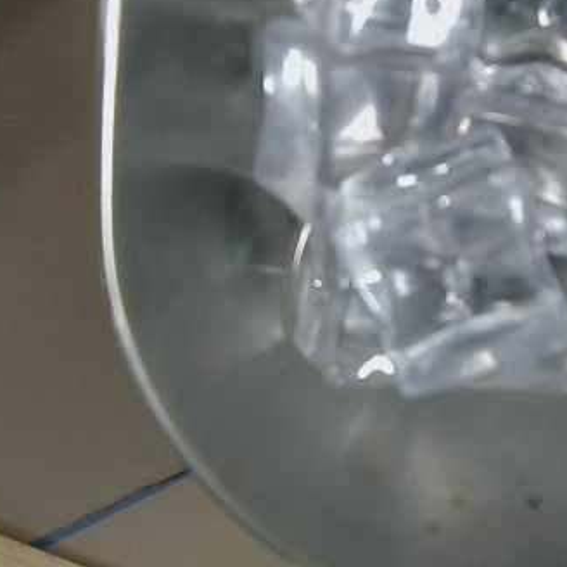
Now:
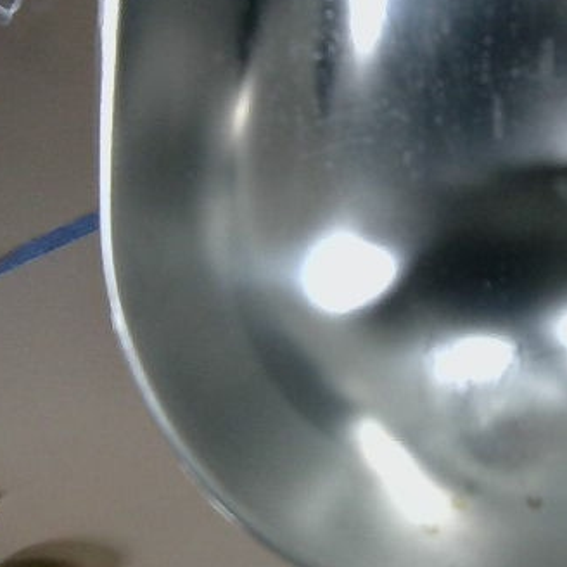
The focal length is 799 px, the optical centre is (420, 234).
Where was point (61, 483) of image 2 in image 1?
out of view
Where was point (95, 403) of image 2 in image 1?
hidden
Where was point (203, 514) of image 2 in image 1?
out of view
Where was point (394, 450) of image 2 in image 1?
out of view
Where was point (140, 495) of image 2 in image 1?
out of view
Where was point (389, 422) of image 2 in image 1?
out of view
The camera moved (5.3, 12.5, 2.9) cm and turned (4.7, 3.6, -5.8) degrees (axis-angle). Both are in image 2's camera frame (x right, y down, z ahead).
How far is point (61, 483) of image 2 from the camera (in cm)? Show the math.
Same point in image 1: out of view, so can't triangulate
Estimated depth ≈ 49.3 cm
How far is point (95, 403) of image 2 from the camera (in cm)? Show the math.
Same point in image 1: hidden, so can't triangulate
Estimated depth ≈ 45.3 cm
